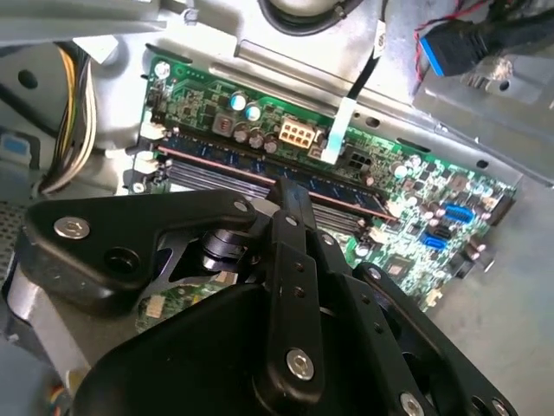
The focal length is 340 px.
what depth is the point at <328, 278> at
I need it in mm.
101 mm
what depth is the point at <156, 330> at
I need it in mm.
65 mm
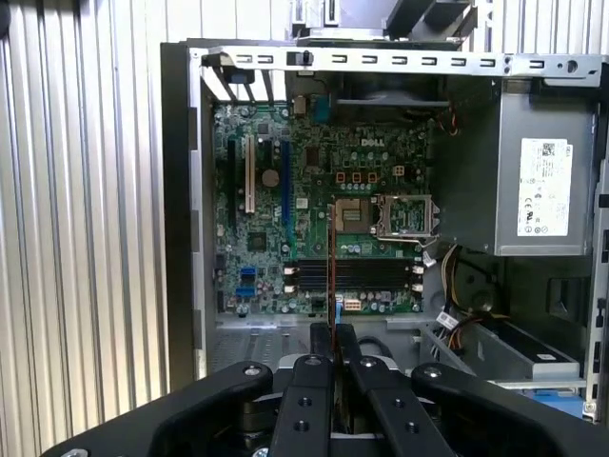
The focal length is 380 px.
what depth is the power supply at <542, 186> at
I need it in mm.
301 mm
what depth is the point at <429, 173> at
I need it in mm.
446 mm
